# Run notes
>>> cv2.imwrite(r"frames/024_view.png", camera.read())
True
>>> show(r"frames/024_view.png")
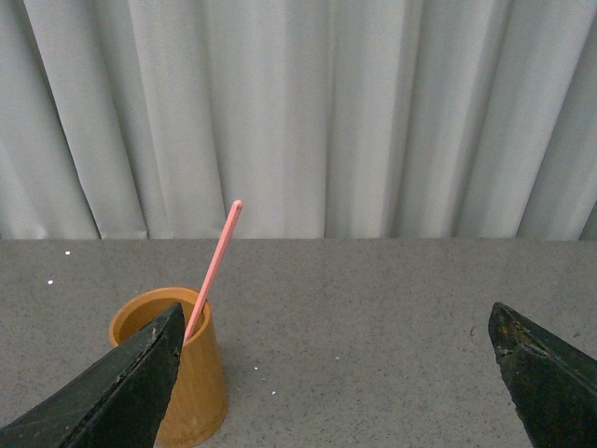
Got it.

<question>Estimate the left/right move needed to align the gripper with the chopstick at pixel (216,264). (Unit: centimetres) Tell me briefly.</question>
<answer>7.7 cm left.</answer>
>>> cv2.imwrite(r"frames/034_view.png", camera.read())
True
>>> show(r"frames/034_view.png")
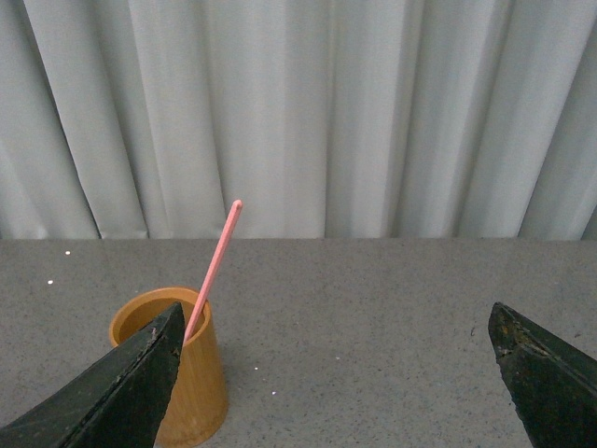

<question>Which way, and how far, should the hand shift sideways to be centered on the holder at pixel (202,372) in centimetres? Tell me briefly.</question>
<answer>Close to 9.0 cm left.</answer>
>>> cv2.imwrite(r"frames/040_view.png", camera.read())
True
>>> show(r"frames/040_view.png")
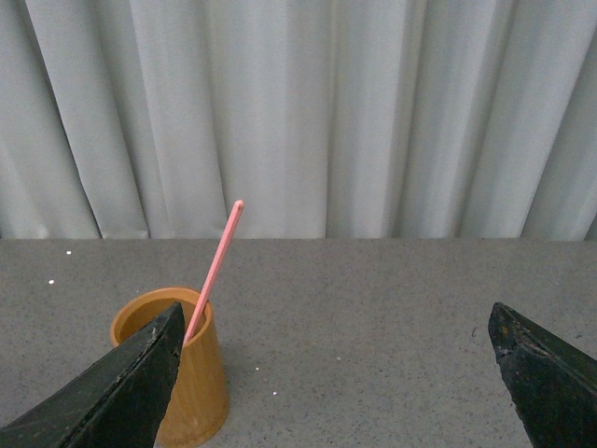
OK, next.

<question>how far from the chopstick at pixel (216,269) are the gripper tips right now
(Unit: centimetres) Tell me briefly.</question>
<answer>22.3 cm.</answer>
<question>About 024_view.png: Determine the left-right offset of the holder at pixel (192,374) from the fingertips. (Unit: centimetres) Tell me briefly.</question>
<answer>Best guess: 9.6 cm left.</answer>
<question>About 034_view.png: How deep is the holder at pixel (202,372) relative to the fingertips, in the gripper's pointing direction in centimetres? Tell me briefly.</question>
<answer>Around 13.3 cm forward.</answer>
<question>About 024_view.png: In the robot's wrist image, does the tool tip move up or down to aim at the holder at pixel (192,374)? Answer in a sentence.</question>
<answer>Head down to aim at the holder at pixel (192,374).</answer>
